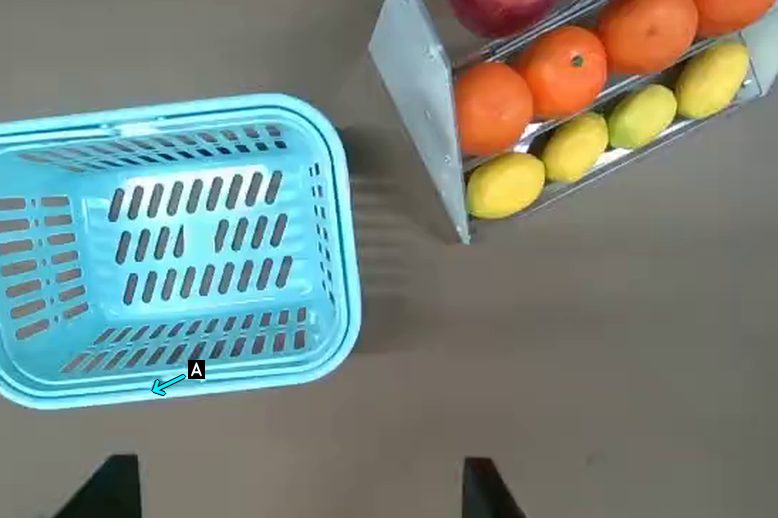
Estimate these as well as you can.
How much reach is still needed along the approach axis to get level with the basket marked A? Approximately 29.0 cm
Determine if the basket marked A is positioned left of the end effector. Yes
